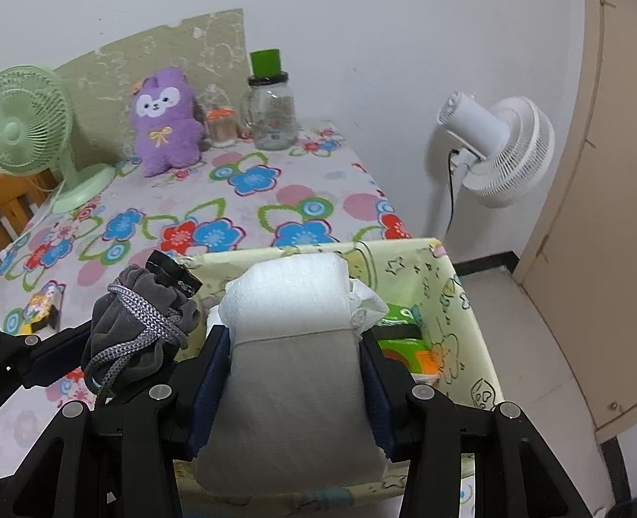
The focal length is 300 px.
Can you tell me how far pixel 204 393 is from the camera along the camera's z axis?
0.254 feet

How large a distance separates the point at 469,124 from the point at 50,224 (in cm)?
89.5

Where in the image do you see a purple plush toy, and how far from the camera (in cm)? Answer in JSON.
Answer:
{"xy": [167, 120], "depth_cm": 47.3}

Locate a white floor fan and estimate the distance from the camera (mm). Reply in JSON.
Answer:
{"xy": [505, 150], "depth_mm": 551}

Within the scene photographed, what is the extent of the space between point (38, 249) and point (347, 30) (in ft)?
2.505

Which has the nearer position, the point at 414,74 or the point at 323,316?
the point at 323,316

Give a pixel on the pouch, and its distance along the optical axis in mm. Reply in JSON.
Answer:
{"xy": [135, 328], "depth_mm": 101}

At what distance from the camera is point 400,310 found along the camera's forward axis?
0.235m

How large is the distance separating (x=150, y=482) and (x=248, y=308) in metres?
0.069

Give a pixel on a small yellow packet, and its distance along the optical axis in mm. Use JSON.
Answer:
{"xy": [42, 308], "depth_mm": 258}

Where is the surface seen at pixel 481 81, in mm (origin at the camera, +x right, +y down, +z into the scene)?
(456, -475, 640)

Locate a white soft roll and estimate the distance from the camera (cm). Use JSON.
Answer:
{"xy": [293, 328], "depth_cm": 10.1}

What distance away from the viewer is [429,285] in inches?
8.26

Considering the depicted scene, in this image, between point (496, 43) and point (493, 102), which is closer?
point (496, 43)

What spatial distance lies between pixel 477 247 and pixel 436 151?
0.528 m

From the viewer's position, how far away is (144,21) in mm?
402

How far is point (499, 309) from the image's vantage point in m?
1.137

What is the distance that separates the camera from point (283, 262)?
114mm

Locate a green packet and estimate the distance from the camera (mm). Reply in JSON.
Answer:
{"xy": [401, 328], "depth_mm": 210}

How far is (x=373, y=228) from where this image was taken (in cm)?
37.4

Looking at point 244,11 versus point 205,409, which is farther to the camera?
point 244,11

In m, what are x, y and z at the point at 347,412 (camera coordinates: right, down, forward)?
(0.010, 0.049, 0.088)

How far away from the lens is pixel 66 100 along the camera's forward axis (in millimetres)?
326
